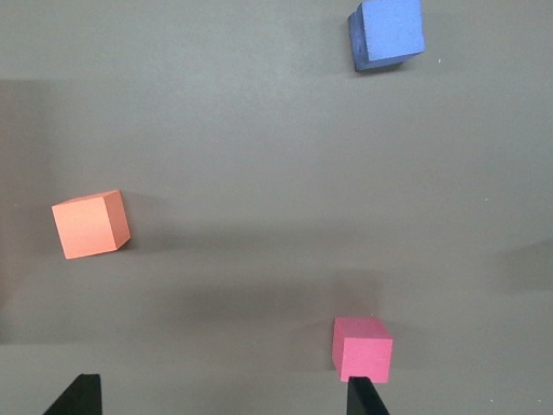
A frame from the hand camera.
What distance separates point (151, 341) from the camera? 539 millimeters
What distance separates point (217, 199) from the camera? 513 millimeters
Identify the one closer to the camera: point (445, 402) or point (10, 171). point (10, 171)
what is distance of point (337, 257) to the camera 536 millimeters
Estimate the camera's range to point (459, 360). 572 millimeters
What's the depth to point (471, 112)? 516 millimeters
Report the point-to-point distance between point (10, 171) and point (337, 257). 419 millimeters
